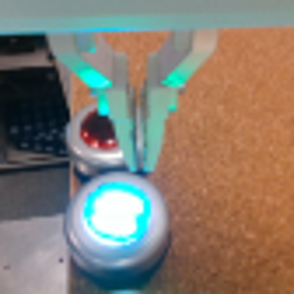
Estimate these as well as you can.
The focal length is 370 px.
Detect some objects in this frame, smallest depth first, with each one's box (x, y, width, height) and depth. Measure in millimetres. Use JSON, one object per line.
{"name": "silver dome push light", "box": [66, 172, 102, 108], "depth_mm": 226}
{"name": "silver dome push light", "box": [66, 102, 60, 76], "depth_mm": 269}
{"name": "black laptop keyboard", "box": [0, 70, 70, 88], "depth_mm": 1885}

